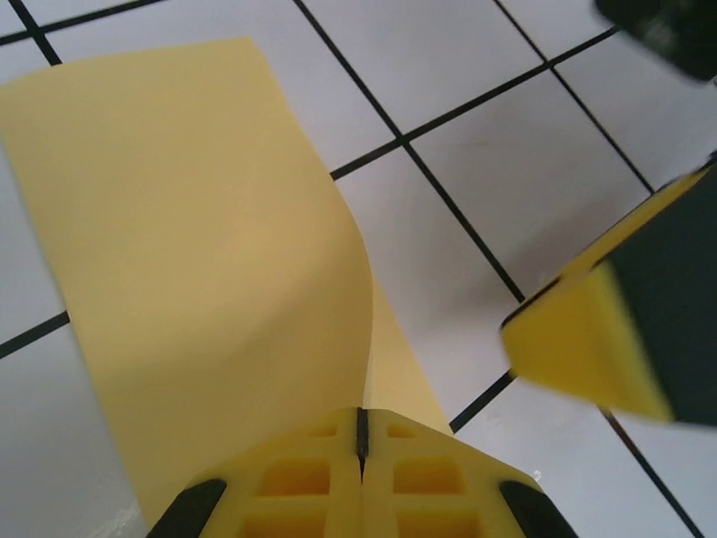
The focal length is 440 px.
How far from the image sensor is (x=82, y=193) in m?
0.146

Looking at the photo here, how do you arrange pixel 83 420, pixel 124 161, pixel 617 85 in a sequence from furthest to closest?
1. pixel 617 85
2. pixel 124 161
3. pixel 83 420

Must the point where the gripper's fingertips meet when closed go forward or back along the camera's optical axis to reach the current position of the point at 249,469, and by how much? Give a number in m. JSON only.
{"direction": "back", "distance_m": 0.027}

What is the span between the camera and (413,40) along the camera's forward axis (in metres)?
0.204

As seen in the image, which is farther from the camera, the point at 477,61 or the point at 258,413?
the point at 477,61

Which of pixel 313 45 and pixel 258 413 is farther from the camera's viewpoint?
pixel 313 45

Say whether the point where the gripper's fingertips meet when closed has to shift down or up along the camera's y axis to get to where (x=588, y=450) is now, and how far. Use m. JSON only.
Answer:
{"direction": "down", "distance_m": 0.032}

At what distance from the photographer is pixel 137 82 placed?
0.533ft

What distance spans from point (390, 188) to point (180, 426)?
0.112 m

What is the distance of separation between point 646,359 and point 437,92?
5.86 inches

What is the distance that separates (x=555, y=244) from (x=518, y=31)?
4.59 inches

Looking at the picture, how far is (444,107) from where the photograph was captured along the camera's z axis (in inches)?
7.73

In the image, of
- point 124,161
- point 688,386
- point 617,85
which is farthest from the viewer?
point 617,85

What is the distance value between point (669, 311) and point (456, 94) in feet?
0.476

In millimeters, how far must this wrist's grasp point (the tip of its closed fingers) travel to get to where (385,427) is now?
15

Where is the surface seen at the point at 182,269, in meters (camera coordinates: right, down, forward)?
(-0.058, -0.001, 0.146)

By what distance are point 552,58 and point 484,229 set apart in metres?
0.112

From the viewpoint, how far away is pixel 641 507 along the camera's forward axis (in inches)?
6.36

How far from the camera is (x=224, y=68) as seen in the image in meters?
0.174

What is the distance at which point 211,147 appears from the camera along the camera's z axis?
6.38 inches

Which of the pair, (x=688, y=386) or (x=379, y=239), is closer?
(x=688, y=386)

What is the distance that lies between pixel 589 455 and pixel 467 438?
50 mm

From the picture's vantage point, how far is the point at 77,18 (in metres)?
0.164

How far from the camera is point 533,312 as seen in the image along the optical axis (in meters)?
0.108

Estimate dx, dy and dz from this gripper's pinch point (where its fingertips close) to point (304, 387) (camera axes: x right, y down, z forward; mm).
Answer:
(-19, 4, 51)

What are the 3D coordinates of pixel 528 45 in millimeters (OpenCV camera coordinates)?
(87, -115, 223)

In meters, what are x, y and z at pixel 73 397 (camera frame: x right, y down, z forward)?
(-0.082, 0.037, 0.128)
